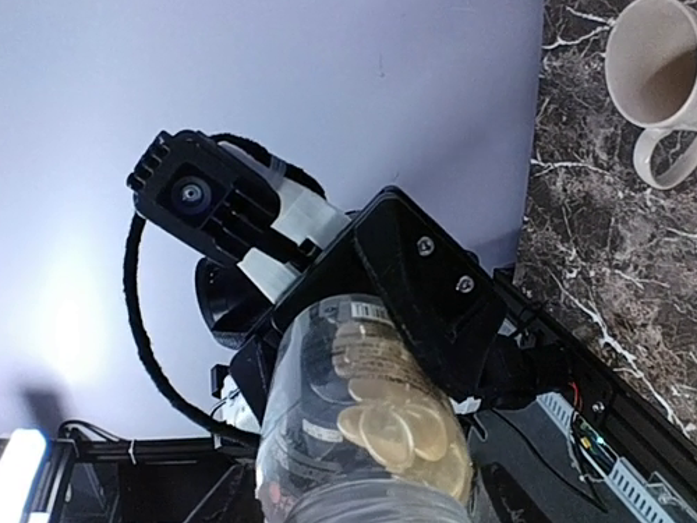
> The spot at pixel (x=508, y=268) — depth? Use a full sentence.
Relative to the camera, the spot at pixel (x=508, y=268) sits at a depth of 74.1 centimetres.
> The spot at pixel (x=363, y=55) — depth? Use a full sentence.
Relative to the camera, the spot at pixel (x=363, y=55) sits at a depth of 58.0 centimetres.
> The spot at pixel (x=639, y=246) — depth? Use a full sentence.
Relative to the camera, the spot at pixel (x=639, y=246) sits at a depth of 43.9 centimetres.
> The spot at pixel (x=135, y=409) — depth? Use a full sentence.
Relative to the camera, the spot at pixel (x=135, y=409) sits at a depth of 70.7 centimetres.
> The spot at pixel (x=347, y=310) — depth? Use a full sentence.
Relative to the camera, the spot at pixel (x=347, y=310) sits at a depth of 14.3 centimetres.
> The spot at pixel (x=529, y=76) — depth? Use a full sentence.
Relative to the camera, the spot at pixel (x=529, y=76) sits at a depth of 63.2 centimetres.
